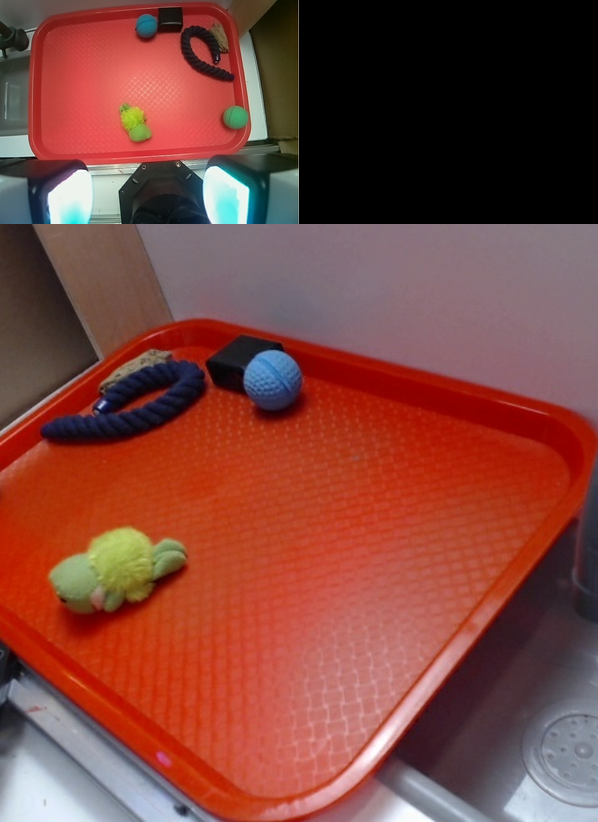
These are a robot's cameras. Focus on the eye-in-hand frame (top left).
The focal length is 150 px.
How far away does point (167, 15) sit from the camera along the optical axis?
0.970 feet

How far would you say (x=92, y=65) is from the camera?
307mm

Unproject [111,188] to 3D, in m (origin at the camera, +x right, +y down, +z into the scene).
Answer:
(-0.058, 0.140, 0.285)

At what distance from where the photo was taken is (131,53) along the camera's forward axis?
306mm

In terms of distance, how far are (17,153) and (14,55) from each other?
0.714 ft

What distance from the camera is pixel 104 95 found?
0.300 m

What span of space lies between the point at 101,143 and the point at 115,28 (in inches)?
9.31

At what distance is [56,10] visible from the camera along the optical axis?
30.3cm

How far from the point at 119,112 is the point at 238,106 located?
0.218 m

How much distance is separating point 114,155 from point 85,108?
106 mm

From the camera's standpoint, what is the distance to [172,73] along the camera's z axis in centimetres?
29.9

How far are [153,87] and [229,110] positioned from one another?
14.4cm

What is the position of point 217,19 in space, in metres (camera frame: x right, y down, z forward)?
(0.160, -0.200, 0.308)

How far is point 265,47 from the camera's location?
10.85 inches

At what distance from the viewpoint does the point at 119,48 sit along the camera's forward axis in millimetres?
309

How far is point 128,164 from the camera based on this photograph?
0.940ft

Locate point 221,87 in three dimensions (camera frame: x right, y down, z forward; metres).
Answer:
(0.154, -0.052, 0.293)

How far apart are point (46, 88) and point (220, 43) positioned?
0.360 metres
